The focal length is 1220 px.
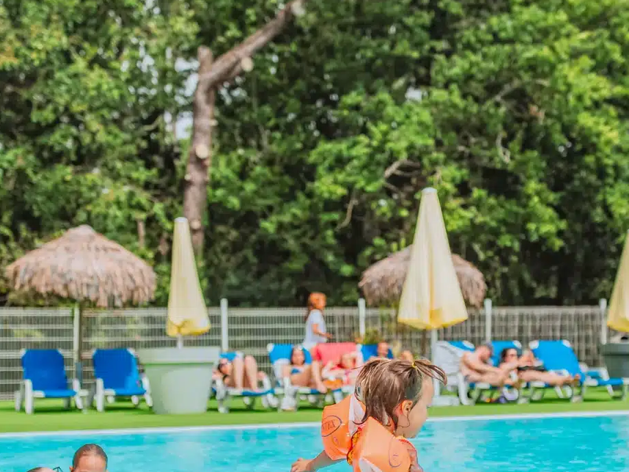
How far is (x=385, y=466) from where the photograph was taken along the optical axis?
13.9 ft

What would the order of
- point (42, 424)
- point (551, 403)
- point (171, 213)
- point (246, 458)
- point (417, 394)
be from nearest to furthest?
point (417, 394)
point (246, 458)
point (42, 424)
point (551, 403)
point (171, 213)

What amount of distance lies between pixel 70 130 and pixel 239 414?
10.1m

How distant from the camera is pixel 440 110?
2527 centimetres

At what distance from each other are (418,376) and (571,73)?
21.6 meters

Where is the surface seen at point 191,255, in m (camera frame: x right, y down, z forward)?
(-1.76, 0.29, 17.68)

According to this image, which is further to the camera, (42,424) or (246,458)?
(42,424)

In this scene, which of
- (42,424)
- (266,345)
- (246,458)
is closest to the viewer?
(246,458)

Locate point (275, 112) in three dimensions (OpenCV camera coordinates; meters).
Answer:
(-0.88, -2.80, 28.07)

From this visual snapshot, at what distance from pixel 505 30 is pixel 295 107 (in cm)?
492

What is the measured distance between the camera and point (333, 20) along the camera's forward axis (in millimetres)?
27254

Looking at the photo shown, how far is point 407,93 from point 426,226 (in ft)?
35.5

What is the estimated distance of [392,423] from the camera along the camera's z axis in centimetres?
433

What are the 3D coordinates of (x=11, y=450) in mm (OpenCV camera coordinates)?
(-3067, 2175, 12421)

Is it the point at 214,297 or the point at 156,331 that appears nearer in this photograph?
the point at 156,331

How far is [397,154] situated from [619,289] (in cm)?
601

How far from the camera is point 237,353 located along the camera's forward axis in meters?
17.4

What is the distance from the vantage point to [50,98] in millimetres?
24232

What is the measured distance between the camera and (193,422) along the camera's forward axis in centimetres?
1465

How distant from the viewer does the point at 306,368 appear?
1720 cm

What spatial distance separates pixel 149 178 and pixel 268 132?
126 inches

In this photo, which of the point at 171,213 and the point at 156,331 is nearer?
the point at 156,331

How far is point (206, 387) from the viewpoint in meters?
16.6
